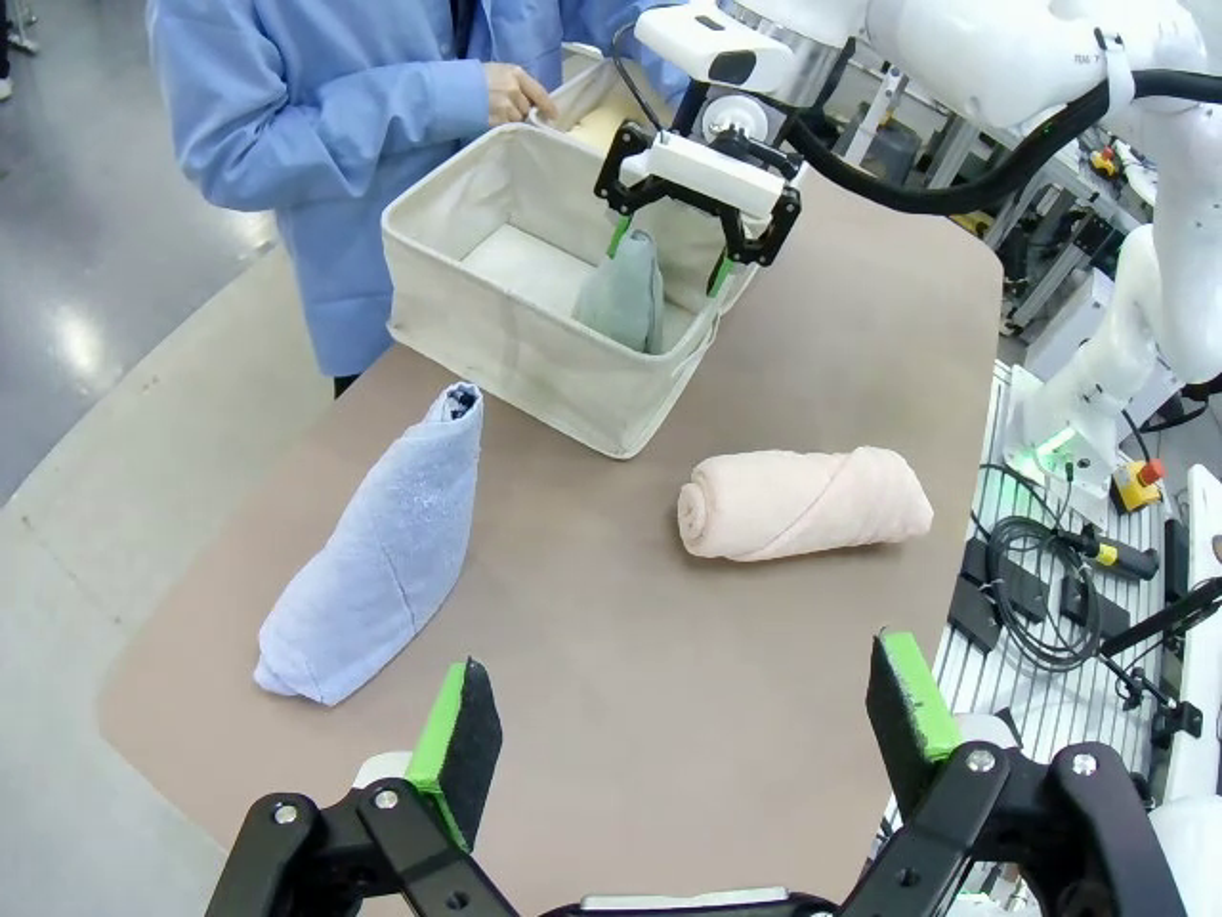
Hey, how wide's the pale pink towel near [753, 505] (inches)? Roughly 3.3 in
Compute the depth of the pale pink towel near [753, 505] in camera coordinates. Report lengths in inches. Roughly 21.3 in
